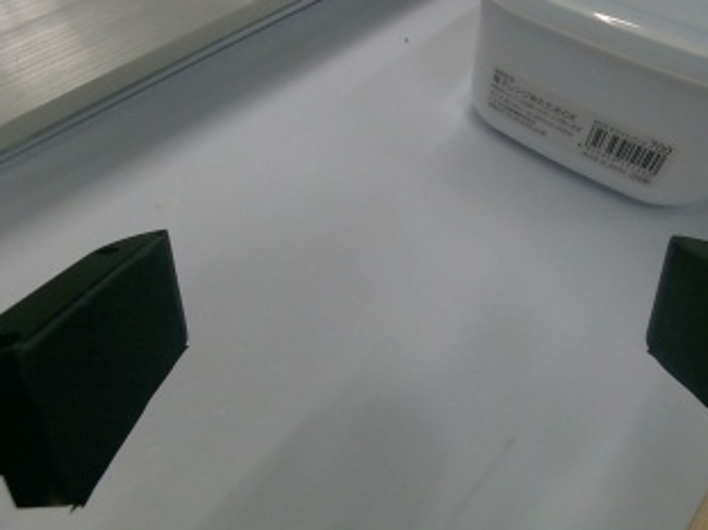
Q1. Please tell me whether the surface at (x=89, y=83) or the surface at (x=315, y=319) is farther from the camera. Use a full sentence.
A1. Out of the surface at (x=89, y=83) and the surface at (x=315, y=319), the one further from the camera is the surface at (x=89, y=83).

Q2. Pick the nearer of the surface at (x=274, y=396) and the surface at (x=203, y=139). Use a full sentence.
A2. Measured from the camera, the closer of the surface at (x=274, y=396) and the surface at (x=203, y=139) is the surface at (x=274, y=396).

Q3. Give me the range from the camera to the surface at (x=149, y=333). No need to be exact. Use a full sentence.
A3. The surface at (x=149, y=333) has a depth from the camera of 84 mm.

Q4. Can you estimate how far the surface at (x=149, y=333) is from the surface at (x=274, y=396)? No need to be exact. Use a full sentence.
A4. The actual distance between the surface at (x=274, y=396) and the surface at (x=149, y=333) is close to 69 mm.

